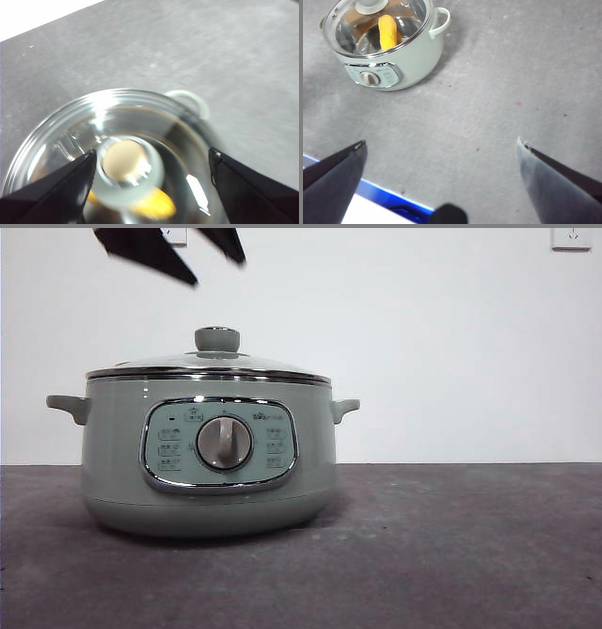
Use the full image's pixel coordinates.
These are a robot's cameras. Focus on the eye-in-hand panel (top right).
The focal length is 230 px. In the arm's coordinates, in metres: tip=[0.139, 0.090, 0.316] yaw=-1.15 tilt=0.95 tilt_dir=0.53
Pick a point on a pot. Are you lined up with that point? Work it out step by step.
Pot: at (406, 58)
Spot straight below the gripper: (469, 213)
Offset right in the picture: about -0.107 m
Offset up in the picture: about 0.272 m
Picture right, in the arm's axes = (cos(yaw), sin(yaw)) = (cos(-1.15), sin(-1.15)) = (0.408, -0.913)
Picture up, in the arm's axes = (-sin(yaw), cos(yaw)) = (0.913, 0.408)
Move = offset right * picture right + offset up * picture up = -0.107 * (0.408, -0.913) + 0.272 * (0.913, 0.408) = (0.205, 0.209) m
Goal = tip + move = (0.139, 0.090) + (0.205, 0.209) = (0.344, 0.299) m
Length of the move = sqrt(0.205^2 + 0.209^2) = 0.293 m
Lined up (within 0.02 m)? 0.293 >= 0.02, so no
